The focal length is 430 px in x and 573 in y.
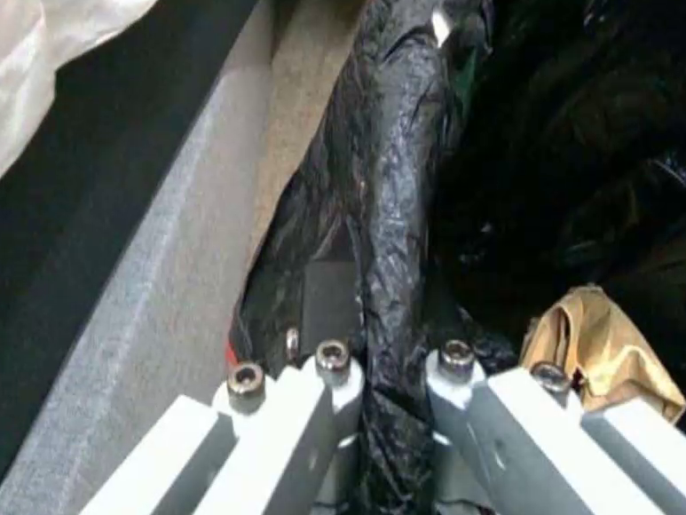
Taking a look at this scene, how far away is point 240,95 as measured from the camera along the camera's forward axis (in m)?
0.559

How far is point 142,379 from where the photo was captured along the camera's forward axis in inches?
12.88

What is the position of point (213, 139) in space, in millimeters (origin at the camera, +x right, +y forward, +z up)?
(-140, 458, 95)

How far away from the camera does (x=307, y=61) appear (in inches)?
31.65

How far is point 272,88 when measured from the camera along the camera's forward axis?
0.779m

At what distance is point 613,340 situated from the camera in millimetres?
219

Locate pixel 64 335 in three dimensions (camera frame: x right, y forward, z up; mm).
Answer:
(-193, 290, -40)

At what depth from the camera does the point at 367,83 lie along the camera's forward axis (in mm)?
115

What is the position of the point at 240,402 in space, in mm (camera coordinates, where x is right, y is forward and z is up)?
(-20, 85, -21)

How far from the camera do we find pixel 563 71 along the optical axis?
0.175 metres

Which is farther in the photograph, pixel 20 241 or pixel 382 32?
pixel 20 241

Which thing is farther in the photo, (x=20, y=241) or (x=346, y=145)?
(x=20, y=241)

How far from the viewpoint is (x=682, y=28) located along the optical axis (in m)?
0.166

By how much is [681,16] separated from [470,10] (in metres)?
0.105

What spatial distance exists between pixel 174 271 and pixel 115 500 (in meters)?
0.333

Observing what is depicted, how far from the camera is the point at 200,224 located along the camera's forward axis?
422mm

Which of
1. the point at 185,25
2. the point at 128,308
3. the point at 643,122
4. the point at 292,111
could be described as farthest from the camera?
the point at 292,111

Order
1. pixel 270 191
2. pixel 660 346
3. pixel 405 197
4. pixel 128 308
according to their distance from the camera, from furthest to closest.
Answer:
pixel 270 191 → pixel 128 308 → pixel 660 346 → pixel 405 197

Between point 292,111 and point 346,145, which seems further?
point 292,111

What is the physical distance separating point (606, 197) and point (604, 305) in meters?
0.043

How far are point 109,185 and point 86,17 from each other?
11.0 centimetres

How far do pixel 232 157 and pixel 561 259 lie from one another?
0.386m

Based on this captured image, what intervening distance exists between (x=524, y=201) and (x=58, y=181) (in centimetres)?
28.0
